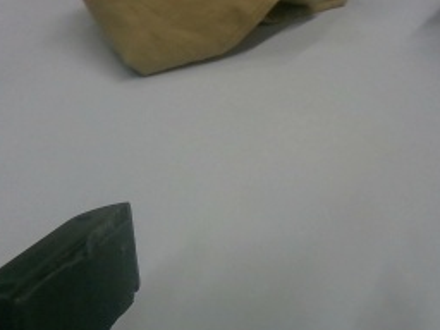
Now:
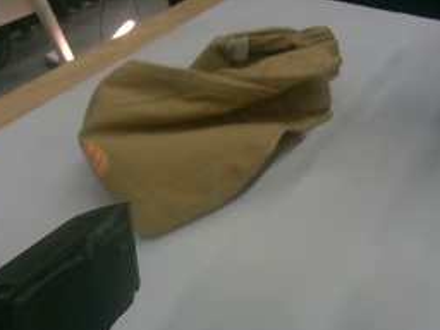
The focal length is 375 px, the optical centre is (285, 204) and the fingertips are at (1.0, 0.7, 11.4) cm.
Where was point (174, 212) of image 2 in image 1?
[166, 46]
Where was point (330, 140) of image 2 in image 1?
[341, 18]
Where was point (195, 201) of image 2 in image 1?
[190, 39]
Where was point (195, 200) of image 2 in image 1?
[190, 37]
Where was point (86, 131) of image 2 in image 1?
out of view
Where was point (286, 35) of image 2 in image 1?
out of view
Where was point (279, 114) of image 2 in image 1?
out of view
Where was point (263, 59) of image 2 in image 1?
out of view
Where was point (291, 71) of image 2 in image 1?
out of view
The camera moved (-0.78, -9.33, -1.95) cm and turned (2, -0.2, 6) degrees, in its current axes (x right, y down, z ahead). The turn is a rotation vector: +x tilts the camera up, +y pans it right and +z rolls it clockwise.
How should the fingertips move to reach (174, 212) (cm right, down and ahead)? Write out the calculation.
Same point in image 1: (166, 46)
Lens distortion: small
Without the rotation = (166, 46) rotated by (-2, 0.2, -6) degrees = (154, 74)
Parallax in y = 74 - 212 = -138 px
Pixels from centre = 74 - 204 = -130 px
Depth = (focal length × move down - pixels from centre × move ahead) / parallax = (375 × (-9.33) - (-130) × (-1.95)) / (-138) = (-3498.75 - 253.5) / (-138) = -3752.25 / (-138) = 27.2 cm
Right of the camera = (x - centre x) × depth / focal length = (174 - 285) × 27.2 / 375 = -8.1 cm
Down from the camera = (y - centre y) × depth / focal length = (212 - 204) × 27.2 / 375 = 0.6 cm
Offset = (right, down, depth) - fingertips = (-8.1, 0.6, 27.2) - (1.0, 0.7, 11.4) = (-9.1, -0.1, 15.8) cm
If I closed now, would that point be between the fingertips? no
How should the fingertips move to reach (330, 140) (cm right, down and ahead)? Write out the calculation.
Same point in image 1: (341, 18)
Lens distortion: small
Without the rotation = (341, 18) rotated by (-2, 0.2, -6) degrees = (323, 29)
Parallax in y = 29 - 140 = -111 px
Pixels from centre = 29 - 204 = -175 px
Depth = (focal length × move down - pixels from centre × move ahead) / parallax = (375 × (-9.33) - (-175) × (-1.95)) / (-111) = (-3498.75 - 341.25) / (-111) = -3840 / (-111) = 34.6 cm
Right of the camera = (x - centre x) × depth / focal length = (330 - 285) × 34.6 / 375 = 4.2 cm
Down from the camera = (y - centre y) × depth / focal length = (140 - 204) × 34.6 / 375 = -5.9 cm
Offset = (right, down, depth) - fingertips = (4.2, -5.9, 34.6) - (1.0, 0.7, 11.4) = (3.2, -6.6, 23.2) cm
If I closed now, would that point be between the fingertips? no
